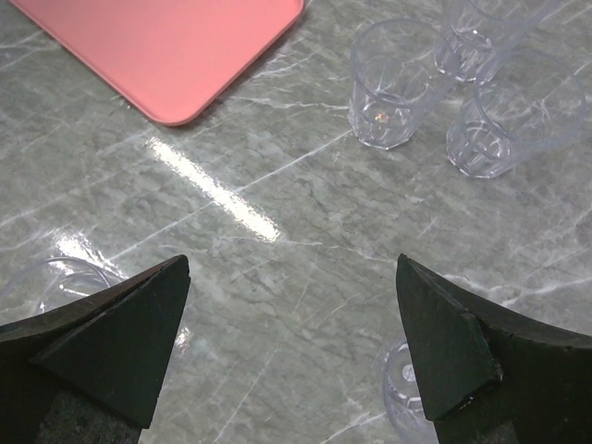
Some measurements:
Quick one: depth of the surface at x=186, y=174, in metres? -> Close to 0.357 metres.
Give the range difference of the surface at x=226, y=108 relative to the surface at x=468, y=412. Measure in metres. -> Something like 0.293 metres.
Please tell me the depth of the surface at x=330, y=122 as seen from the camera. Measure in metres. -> About 0.371 metres from the camera.
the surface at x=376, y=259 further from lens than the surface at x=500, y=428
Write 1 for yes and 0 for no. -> 1
